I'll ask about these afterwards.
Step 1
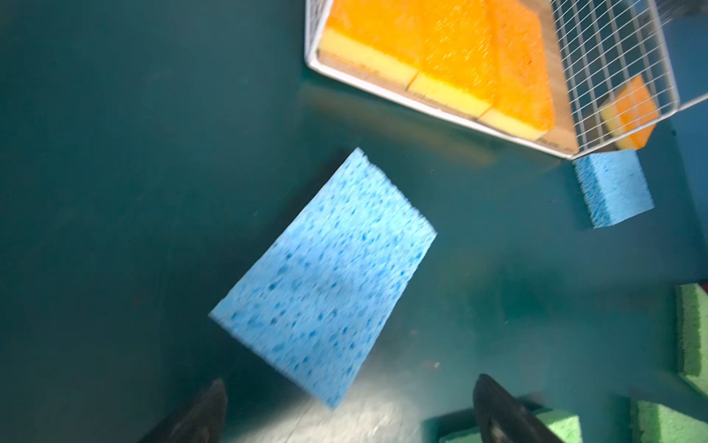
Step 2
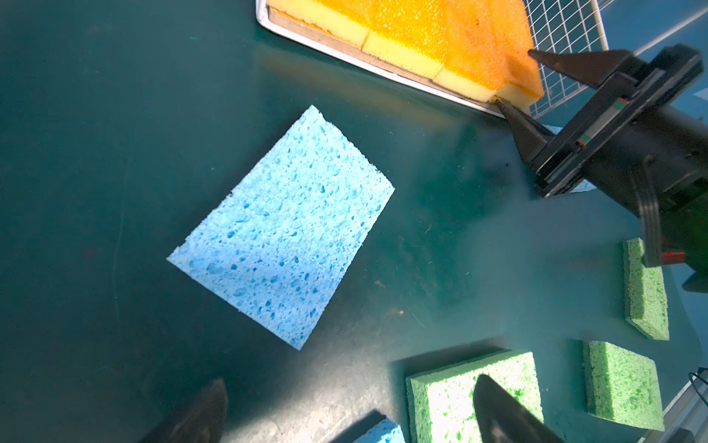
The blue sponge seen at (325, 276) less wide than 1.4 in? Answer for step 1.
no
